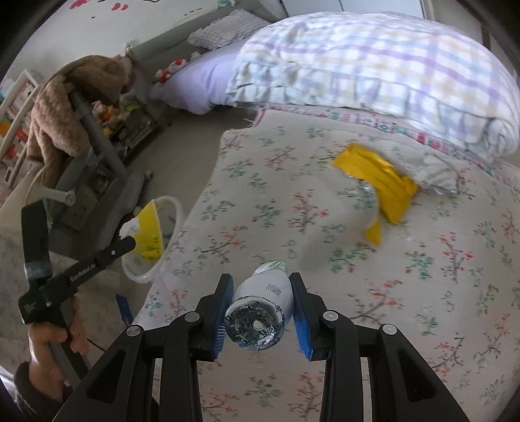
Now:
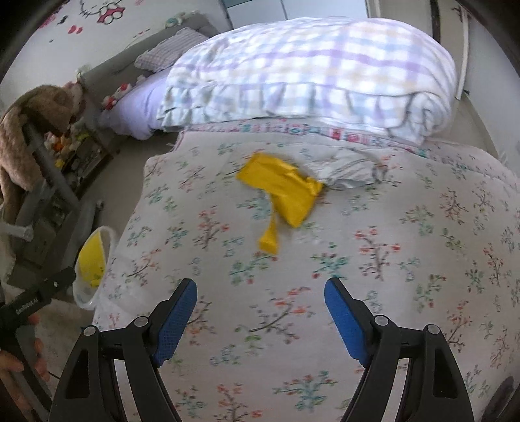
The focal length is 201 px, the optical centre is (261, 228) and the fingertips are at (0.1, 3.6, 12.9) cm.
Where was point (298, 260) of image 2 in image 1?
[394, 254]
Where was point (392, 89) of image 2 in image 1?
[476, 109]
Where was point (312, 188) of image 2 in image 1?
[408, 187]
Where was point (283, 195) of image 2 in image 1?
[384, 190]
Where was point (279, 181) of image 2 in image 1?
[379, 175]
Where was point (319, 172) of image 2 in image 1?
[416, 174]
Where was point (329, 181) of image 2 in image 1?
[424, 184]
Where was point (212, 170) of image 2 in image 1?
[303, 152]
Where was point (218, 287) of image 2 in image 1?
[317, 273]
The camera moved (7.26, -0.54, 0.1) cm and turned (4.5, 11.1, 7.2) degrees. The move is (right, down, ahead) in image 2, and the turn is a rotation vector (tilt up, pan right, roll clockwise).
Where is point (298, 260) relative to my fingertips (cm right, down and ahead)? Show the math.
Match in image 1: (394, 254)
Lens distortion: too large to triangulate
Depth by eye ≈ 20.4 cm
Right of the camera = (x - centre x) · depth / focal length = (298 - 261) · 20.4 / 201 = 3.8 cm
Down from the camera = (y - centre y) · depth / focal length = (260 - 228) · 20.4 / 201 = 3.2 cm
Offset = (right, down, depth) - fingertips = (3.8, 3.2, 20.4) - (0.1, 3.6, 12.9) = (3.7, -0.4, 7.5) cm
Between the fingers? no
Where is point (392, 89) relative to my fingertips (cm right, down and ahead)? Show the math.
Match in image 1: (476, 109)
Lens distortion: too large to triangulate
Depth by eye ≈ 16.1 cm
Right of the camera ≈ 16.0 cm
Down from the camera ≈ -17.1 cm
Offset = (right, down, depth) - fingertips = (16.0, -17.1, 16.1) - (0.1, 3.6, 12.9) = (15.9, -20.7, 3.2) cm
Between the fingers? no
